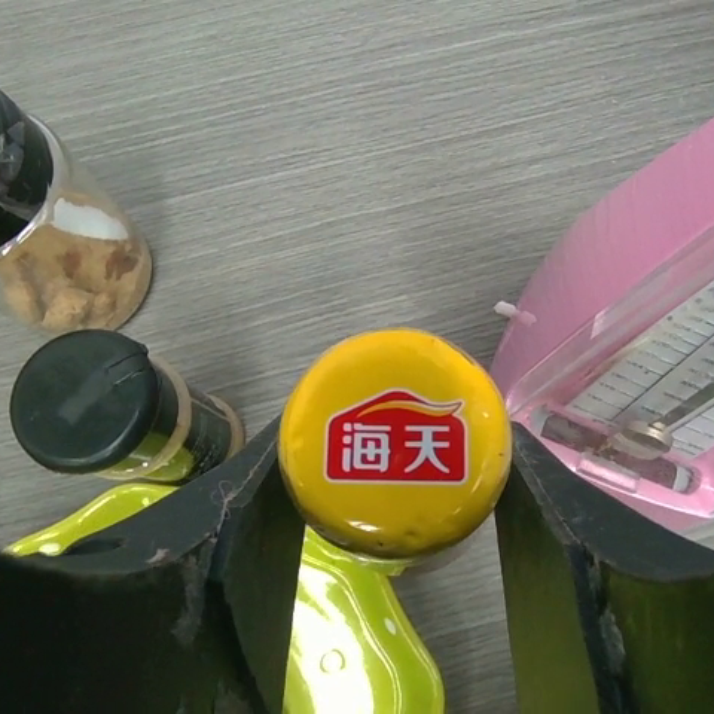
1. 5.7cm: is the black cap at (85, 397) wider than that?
No
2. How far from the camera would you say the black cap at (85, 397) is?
17.6cm
